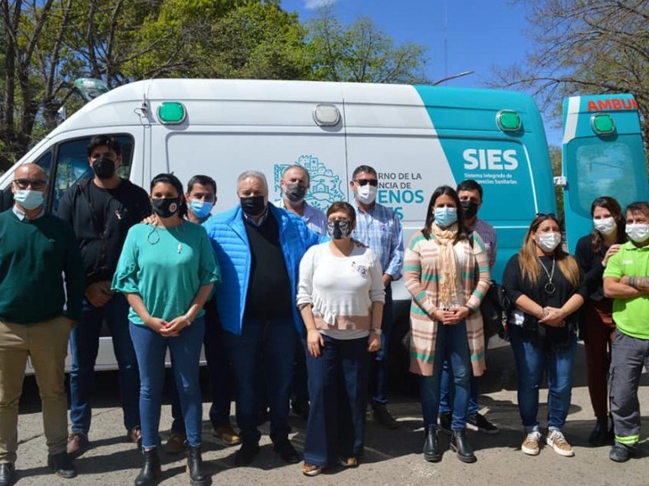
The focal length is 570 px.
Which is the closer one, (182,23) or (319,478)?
(319,478)

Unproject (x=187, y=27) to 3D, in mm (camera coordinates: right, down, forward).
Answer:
(-3558, -5628, 14818)

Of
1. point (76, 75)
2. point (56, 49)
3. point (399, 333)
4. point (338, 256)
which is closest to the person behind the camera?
point (338, 256)

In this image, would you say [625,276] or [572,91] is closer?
[625,276]

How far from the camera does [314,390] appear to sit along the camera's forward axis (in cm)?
358

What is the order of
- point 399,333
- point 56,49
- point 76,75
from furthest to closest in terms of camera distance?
point 76,75
point 56,49
point 399,333

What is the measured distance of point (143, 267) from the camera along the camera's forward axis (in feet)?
11.1

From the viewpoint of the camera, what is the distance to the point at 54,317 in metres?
3.53

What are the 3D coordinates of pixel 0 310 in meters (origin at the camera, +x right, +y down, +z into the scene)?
(-1.92, 0.40, 3.37)

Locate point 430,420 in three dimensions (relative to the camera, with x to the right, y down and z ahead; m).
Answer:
(0.72, 1.21, 3.85)

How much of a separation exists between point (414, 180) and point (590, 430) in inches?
97.7

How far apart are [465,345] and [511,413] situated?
1.50 metres

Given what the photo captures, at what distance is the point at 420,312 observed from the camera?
379 cm

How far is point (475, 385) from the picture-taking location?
14.4 feet

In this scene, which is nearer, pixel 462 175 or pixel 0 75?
pixel 462 175

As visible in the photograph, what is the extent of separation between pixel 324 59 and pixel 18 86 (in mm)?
13438

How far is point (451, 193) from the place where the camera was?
12.5 ft

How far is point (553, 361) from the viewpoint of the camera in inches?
153

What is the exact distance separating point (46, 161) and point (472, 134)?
3.72 metres

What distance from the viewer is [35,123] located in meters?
13.3

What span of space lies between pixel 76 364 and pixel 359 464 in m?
2.02

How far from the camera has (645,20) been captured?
11.2 m

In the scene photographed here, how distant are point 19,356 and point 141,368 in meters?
0.75
